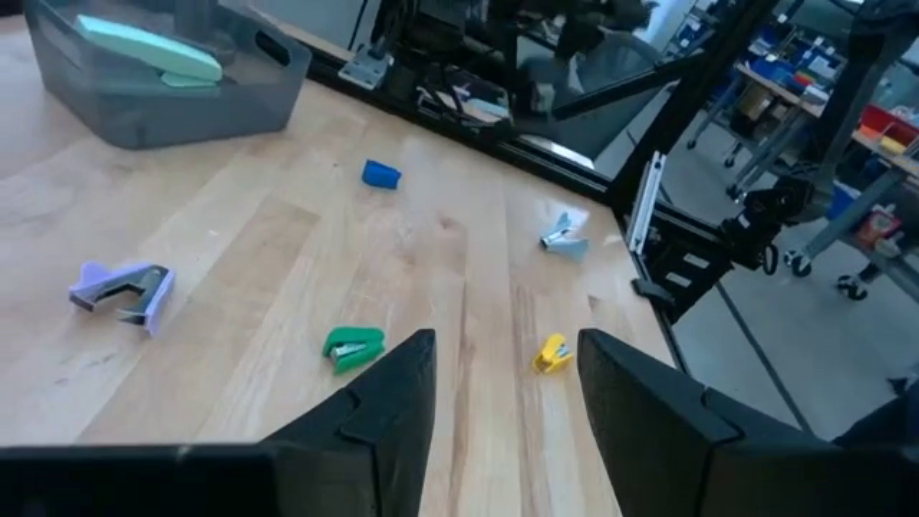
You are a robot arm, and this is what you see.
1. From which side should air be blown at the purple staple remover to move it toward the photo's middle, left or right?
Left.
2. Drag the purple staple remover horizontally toward the nearest side edge of the frame. Which of its sides is at the back, left or right?
Right.
